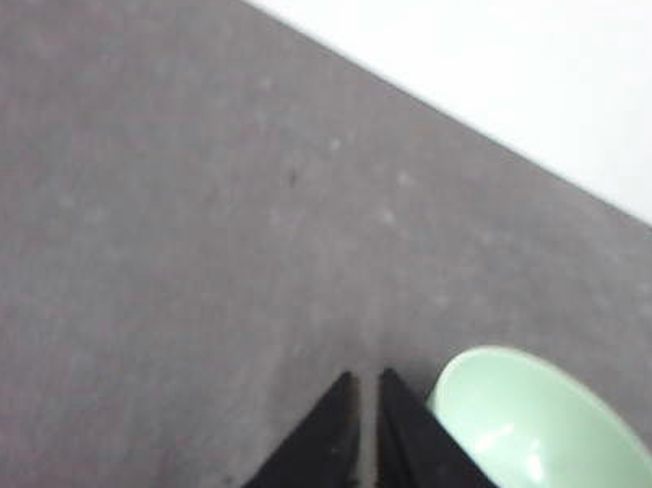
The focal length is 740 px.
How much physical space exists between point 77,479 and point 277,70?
43.5 centimetres

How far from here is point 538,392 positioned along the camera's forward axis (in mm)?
381

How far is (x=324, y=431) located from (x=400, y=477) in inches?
0.53

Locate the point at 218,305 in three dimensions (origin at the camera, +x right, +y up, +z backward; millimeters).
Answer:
(-54, -31, -378)

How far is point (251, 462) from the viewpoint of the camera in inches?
12.43

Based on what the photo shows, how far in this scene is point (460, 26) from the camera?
0.717 m

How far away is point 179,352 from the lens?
0.341 meters

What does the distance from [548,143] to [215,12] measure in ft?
1.228

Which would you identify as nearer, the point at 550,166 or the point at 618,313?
the point at 618,313

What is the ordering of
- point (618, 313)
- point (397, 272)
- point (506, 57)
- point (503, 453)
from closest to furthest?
point (503, 453), point (397, 272), point (618, 313), point (506, 57)

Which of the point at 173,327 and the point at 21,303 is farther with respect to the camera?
the point at 173,327

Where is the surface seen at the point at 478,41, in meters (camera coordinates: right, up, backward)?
(0.152, 0.202, -0.723)

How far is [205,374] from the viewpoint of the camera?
13.35 inches

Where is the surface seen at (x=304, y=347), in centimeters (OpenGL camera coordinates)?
(-1.1, -5.4, -38.7)

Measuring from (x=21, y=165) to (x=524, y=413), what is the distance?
0.942 ft

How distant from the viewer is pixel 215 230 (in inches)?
16.69

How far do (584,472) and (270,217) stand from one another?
0.754 feet

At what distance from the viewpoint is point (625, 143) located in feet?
2.556

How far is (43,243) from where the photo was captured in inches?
13.83

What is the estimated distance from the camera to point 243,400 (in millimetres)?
339

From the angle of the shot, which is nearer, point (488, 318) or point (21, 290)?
point (21, 290)

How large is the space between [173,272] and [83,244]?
0.045 metres

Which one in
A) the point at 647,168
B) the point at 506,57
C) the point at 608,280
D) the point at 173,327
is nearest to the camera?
the point at 173,327
